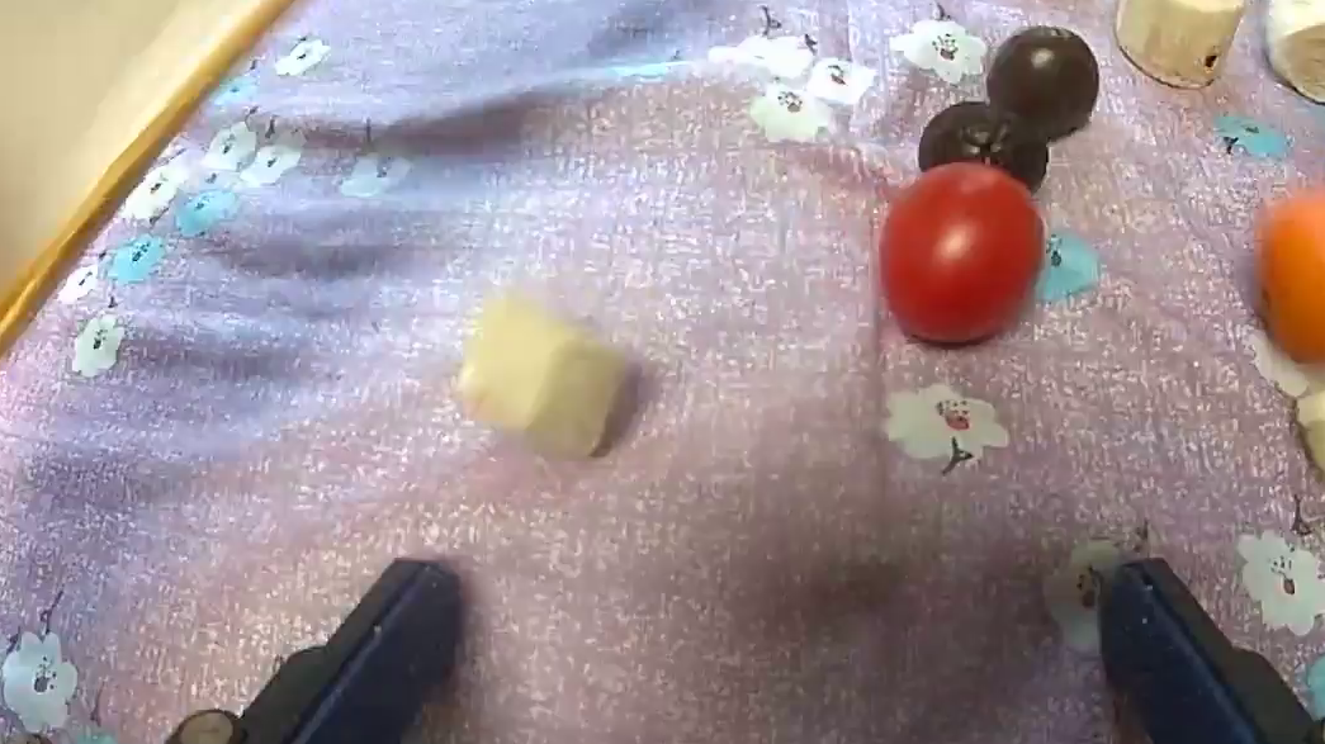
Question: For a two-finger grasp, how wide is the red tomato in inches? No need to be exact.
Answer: roughly 1 in

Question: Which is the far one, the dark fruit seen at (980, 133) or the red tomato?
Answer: the dark fruit

